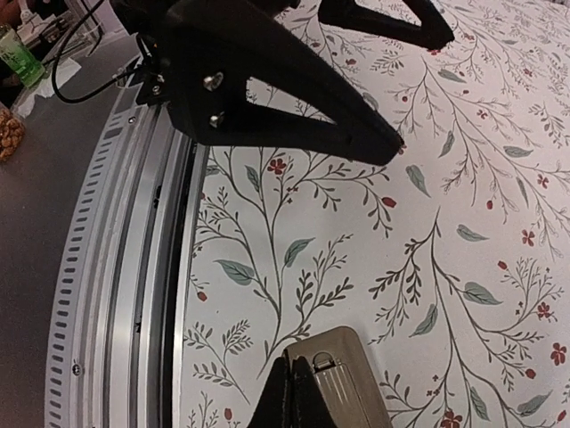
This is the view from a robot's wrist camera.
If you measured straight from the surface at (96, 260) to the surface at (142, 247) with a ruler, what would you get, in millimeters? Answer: 54
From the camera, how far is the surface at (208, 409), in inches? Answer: 6.8
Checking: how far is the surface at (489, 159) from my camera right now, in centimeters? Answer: 22.0
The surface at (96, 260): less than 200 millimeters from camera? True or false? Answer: False.
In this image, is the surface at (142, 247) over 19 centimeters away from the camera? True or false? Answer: True.
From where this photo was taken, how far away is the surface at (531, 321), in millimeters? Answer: 157
